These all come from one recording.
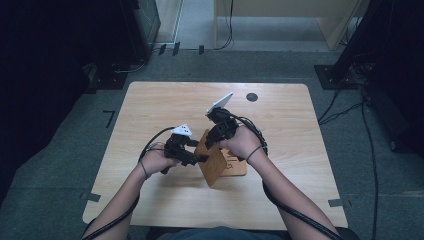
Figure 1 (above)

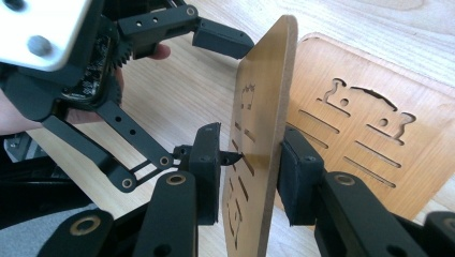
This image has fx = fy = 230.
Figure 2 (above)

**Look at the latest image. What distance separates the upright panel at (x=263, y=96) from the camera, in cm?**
9.8

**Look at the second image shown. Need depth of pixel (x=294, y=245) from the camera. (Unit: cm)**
21.1

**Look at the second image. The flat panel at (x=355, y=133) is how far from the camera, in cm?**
18.1

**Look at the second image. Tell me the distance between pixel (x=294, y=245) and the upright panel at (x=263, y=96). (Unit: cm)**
17.0

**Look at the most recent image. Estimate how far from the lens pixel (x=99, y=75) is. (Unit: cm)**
11.7

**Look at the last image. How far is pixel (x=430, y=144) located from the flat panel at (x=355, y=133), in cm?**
4.8

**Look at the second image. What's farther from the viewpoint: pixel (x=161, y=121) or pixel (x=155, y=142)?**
pixel (x=161, y=121)

